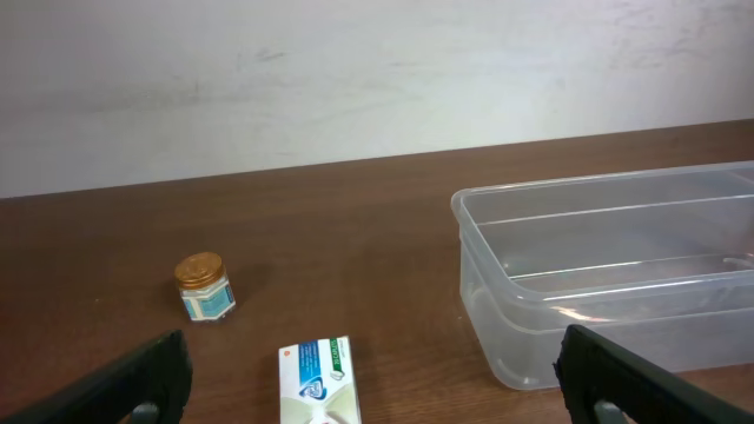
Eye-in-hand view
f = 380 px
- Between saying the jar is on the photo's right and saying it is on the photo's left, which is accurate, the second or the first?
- The second
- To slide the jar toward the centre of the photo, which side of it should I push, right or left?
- Left
